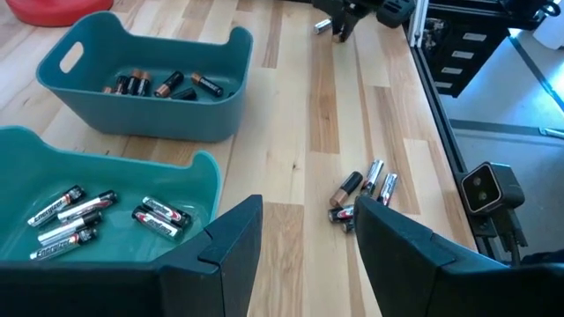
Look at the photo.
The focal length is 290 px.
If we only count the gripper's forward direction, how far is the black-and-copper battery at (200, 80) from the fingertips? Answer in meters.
0.304 meters
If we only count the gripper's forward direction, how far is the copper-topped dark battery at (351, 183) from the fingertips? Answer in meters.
0.193 meters
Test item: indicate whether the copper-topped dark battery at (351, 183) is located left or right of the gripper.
right
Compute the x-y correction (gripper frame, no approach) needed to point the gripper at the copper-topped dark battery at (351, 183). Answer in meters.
0.063 meters to the right and 0.075 meters down
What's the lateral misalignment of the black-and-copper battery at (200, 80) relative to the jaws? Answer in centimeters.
12.6 centimeters to the left
